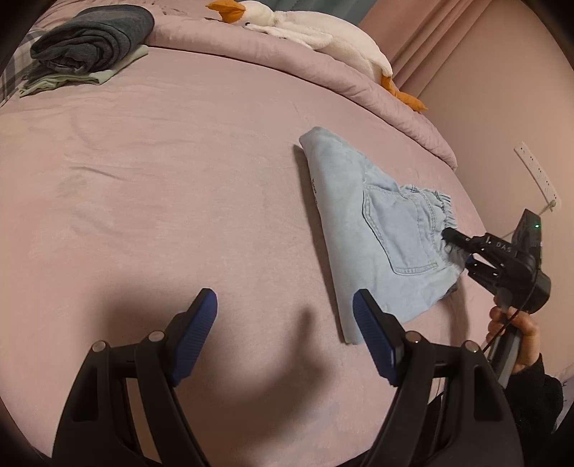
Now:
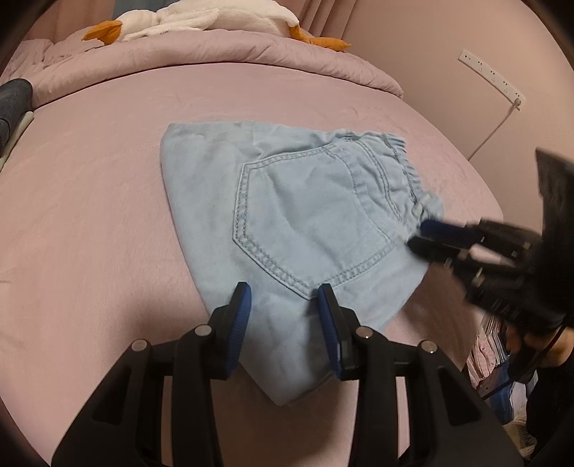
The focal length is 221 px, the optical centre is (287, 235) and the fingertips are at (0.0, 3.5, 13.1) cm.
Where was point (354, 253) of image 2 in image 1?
[414, 260]
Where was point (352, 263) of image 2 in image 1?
[412, 265]
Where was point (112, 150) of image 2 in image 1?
[249, 125]
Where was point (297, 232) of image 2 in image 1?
[385, 233]
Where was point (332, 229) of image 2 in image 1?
[405, 240]
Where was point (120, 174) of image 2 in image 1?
[258, 148]
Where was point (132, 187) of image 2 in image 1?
[270, 163]
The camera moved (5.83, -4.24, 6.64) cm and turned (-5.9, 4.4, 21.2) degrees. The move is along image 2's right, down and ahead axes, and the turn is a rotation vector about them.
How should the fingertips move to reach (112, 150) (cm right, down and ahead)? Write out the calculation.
Same point in image 1: (249, 125)
Lens distortion: too large to triangulate
Depth ≈ 15.4 cm
Right of the camera ≈ -17.3 cm
Down from the camera ≈ -8.3 cm
Offset = (right, down, depth) − fingertips = (-17.3, -8.3, 15.4) − (0.0, 3.5, 13.1) = (-17.3, -11.8, 2.3) cm
Would the fingertips close on that exact spot? no
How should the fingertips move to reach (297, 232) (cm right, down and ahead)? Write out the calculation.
Same point in image 1: (385, 233)
Lens distortion: too large to triangulate
Depth ≈ 14.4 cm
Right of the camera = (x − centre x) × depth / focal length = (297 − 287) × 14.4 / 221 = 0.7 cm
Down from the camera = (y − centre y) × depth / focal length = (232 − 235) × 14.4 / 221 = -0.2 cm
Offset = (right, down, depth) − fingertips = (0.7, -0.2, 14.4) − (0.0, 3.5, 13.1) = (0.7, -3.7, 1.3) cm
Would the fingertips close on that exact spot? no
